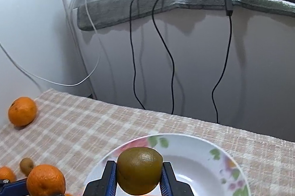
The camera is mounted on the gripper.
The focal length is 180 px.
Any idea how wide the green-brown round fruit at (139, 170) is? Around 28 mm.
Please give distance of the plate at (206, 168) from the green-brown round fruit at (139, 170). Around 120 mm.
